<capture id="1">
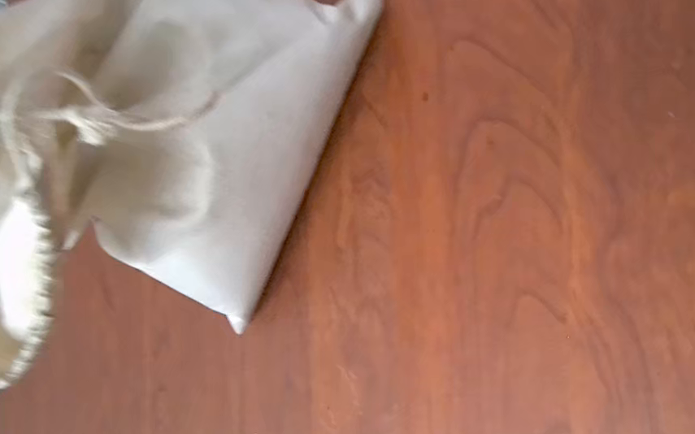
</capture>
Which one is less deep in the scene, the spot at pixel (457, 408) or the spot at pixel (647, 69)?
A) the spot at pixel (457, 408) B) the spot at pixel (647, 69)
B
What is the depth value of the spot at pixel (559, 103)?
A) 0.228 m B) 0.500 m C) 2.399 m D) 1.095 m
A
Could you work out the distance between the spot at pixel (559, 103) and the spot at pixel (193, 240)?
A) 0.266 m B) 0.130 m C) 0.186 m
C
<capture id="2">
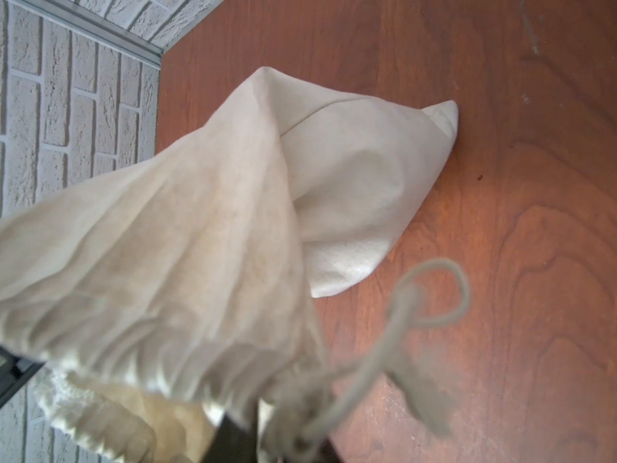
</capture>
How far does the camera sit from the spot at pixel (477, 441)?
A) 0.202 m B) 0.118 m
A
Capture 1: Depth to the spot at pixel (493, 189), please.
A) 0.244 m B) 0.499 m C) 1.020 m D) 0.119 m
A
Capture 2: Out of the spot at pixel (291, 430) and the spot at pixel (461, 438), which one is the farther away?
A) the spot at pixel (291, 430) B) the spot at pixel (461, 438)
B
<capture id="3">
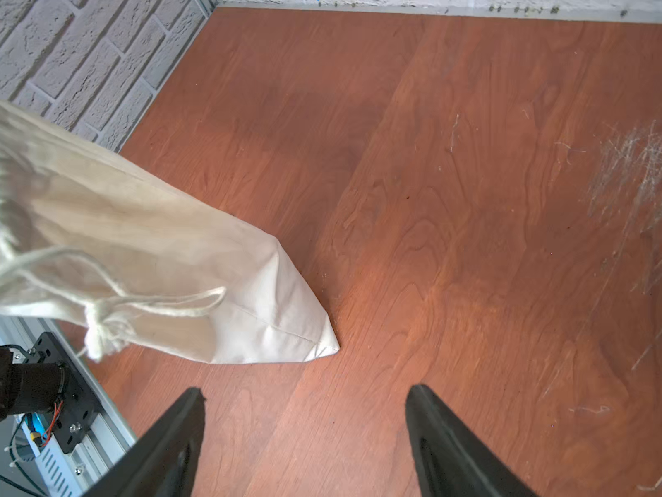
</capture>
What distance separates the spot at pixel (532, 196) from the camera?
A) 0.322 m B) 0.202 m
A
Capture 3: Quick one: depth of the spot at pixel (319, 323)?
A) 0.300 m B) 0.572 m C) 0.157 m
A
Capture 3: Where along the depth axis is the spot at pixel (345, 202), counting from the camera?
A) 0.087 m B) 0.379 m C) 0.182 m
B
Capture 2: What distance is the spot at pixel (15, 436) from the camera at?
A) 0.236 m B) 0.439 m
B
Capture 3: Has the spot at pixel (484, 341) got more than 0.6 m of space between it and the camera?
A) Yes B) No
B
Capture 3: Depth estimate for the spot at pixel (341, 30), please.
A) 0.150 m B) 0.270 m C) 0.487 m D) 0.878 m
C
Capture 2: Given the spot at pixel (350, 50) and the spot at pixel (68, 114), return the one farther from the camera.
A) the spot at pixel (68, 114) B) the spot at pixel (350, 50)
A
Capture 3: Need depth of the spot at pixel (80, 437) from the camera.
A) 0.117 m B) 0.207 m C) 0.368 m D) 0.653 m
C
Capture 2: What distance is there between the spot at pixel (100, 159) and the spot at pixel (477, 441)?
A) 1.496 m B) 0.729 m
B
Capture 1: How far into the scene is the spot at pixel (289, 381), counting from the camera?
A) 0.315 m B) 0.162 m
A
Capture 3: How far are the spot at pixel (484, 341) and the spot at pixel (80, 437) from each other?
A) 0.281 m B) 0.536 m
B
